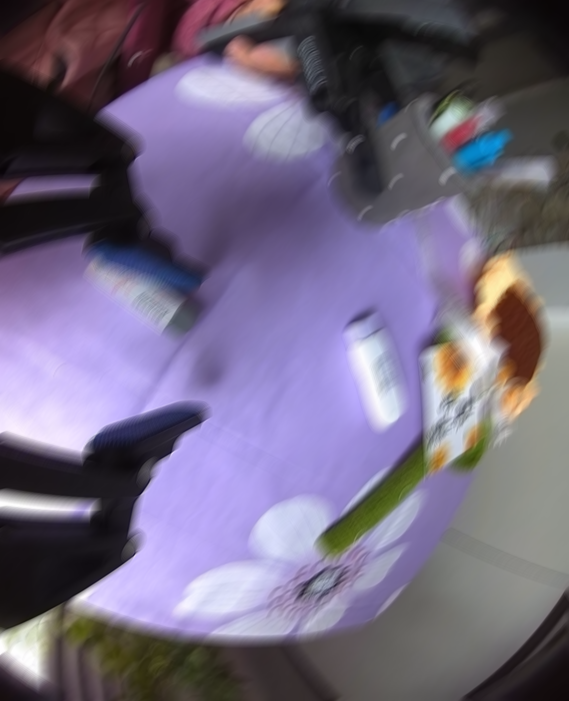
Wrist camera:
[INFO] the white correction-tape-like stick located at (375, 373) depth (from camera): 16.9 cm
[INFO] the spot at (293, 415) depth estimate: 16.5 cm
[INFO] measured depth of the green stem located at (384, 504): 17.6 cm
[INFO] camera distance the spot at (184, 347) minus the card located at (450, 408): -5.7 cm
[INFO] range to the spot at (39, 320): 10.5 cm
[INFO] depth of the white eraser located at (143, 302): 12.9 cm
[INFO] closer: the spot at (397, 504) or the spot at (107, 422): the spot at (107, 422)
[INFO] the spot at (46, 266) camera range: 10.5 cm
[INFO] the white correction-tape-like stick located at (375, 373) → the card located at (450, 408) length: 9.9 cm
